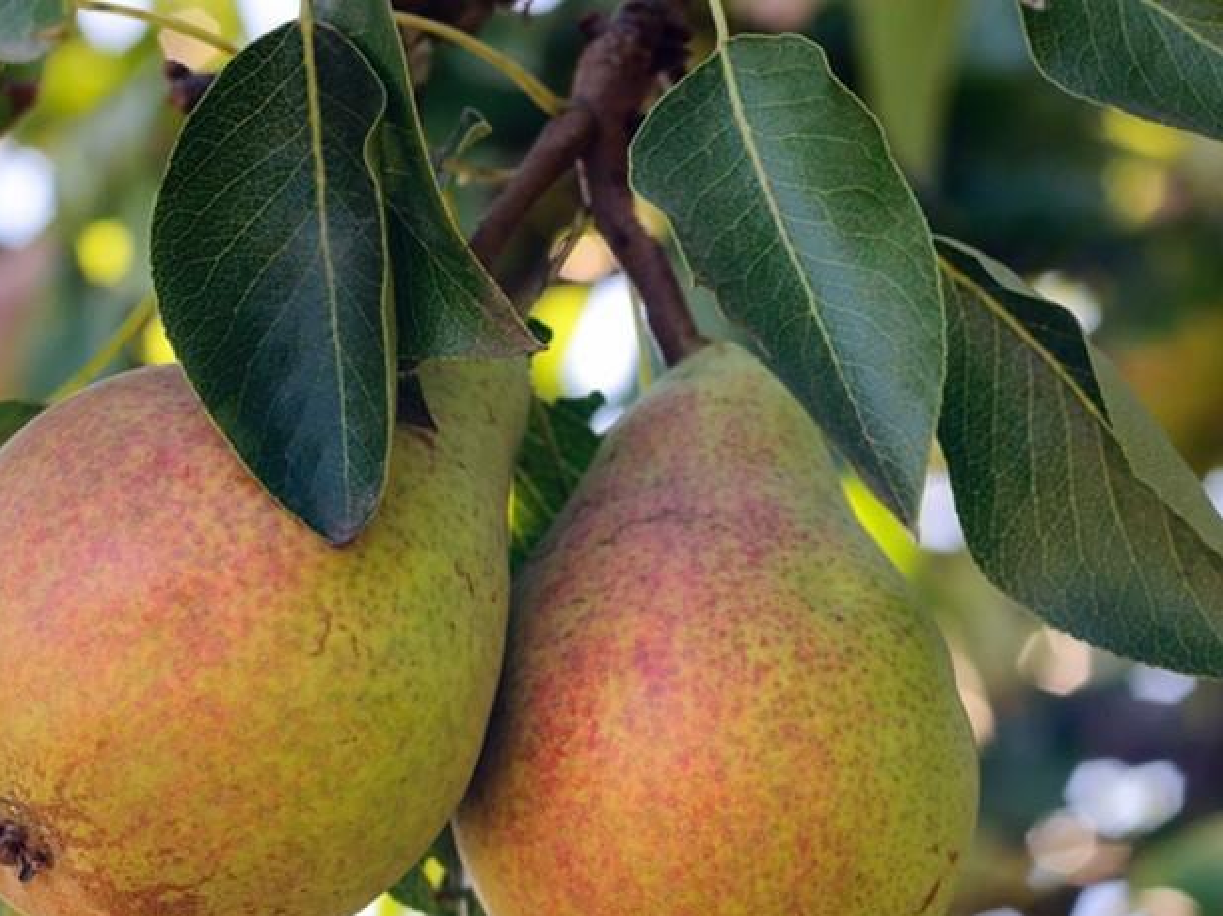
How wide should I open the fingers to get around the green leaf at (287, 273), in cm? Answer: 3.1
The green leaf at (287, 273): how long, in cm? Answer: 6.5
